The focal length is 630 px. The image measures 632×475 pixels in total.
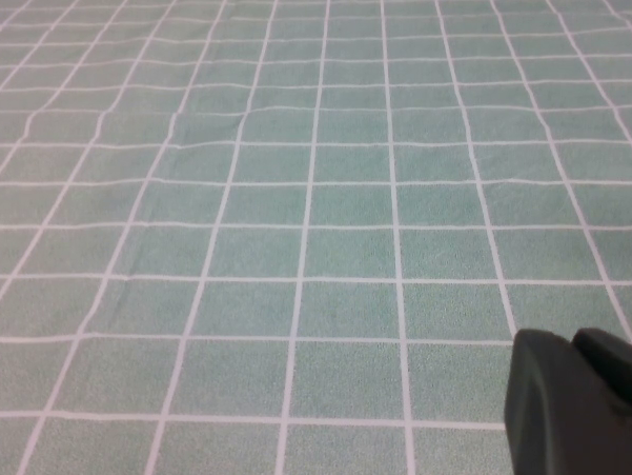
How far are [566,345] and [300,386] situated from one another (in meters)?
0.162

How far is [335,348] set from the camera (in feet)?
0.868

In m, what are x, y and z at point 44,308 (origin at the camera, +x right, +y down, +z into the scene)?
(-0.123, 0.032, 0.290)

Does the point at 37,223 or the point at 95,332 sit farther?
the point at 37,223

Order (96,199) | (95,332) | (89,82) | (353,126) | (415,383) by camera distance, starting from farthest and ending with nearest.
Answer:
(89,82), (353,126), (96,199), (95,332), (415,383)

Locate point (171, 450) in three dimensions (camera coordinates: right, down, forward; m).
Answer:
(-0.053, 0.078, 0.234)

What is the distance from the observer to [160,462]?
230 millimetres

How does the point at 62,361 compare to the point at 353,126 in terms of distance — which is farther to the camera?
the point at 353,126

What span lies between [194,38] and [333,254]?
272 millimetres

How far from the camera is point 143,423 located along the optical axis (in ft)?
0.796

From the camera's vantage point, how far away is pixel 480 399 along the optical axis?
243 millimetres

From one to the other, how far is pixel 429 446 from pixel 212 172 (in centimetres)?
20.1

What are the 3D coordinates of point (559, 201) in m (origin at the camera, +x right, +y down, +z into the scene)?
(0.125, -0.018, 0.328)

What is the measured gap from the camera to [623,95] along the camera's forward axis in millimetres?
402

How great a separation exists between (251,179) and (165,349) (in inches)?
4.78

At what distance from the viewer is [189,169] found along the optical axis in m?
0.366

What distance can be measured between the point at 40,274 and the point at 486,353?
20.9 cm

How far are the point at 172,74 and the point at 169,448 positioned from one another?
0.973 feet

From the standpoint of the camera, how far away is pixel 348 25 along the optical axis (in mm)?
501

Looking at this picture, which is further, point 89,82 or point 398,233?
point 89,82

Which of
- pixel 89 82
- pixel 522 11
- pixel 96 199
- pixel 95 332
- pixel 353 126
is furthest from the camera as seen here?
pixel 522 11

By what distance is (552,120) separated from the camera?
1.263 feet

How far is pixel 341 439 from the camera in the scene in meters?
0.233
